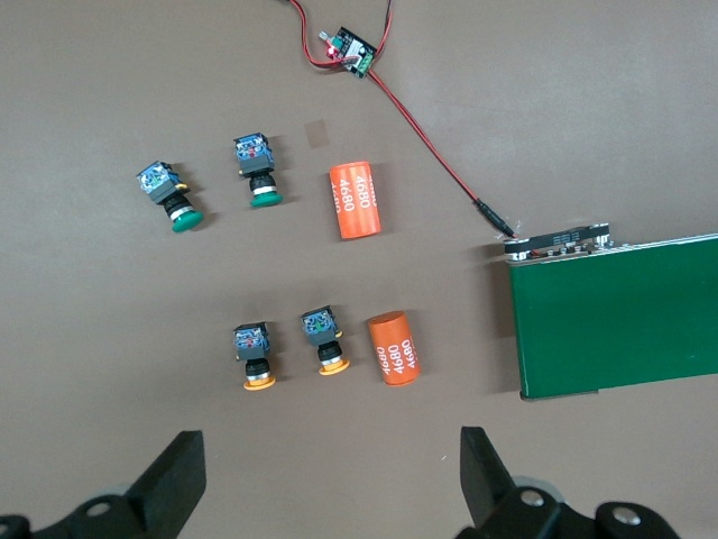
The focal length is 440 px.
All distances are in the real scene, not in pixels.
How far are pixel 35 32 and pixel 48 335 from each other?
364mm

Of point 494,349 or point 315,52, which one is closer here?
point 315,52

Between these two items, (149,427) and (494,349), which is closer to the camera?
(494,349)

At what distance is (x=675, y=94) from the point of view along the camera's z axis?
0.484 meters

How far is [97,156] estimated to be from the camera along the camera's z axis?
520 mm

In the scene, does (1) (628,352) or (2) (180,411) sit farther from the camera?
(2) (180,411)

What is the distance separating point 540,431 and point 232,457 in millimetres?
406

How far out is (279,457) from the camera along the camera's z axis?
57.7 centimetres

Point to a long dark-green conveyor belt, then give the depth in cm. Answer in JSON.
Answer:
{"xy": [617, 316], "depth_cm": 45.6}

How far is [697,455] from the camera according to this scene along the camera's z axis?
553 millimetres

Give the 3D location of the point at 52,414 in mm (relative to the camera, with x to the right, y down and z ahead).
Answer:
(-416, 188, 578)

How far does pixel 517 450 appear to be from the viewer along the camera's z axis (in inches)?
22.13

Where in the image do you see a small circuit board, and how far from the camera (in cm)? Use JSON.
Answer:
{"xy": [349, 51], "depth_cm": 48.1}

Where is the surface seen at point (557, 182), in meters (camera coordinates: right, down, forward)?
(0.227, -0.107, 0.505)

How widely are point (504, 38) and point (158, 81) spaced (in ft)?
1.308

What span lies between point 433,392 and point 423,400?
0.017m

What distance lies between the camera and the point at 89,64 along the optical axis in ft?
1.649

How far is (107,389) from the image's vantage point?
0.569 m

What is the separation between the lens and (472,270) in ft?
1.727
